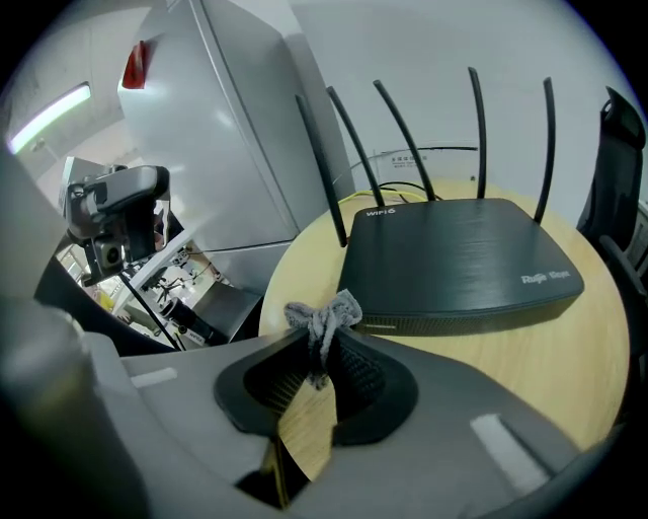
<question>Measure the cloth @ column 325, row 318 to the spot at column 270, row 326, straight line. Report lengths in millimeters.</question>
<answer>It comes to 99 mm.</answer>
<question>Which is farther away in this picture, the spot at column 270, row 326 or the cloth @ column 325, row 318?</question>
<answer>The spot at column 270, row 326 is further.</answer>
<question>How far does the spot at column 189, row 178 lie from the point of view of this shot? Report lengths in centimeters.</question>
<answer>31.3 cm, roughly.</answer>
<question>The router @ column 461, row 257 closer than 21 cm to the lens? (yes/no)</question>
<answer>yes</answer>
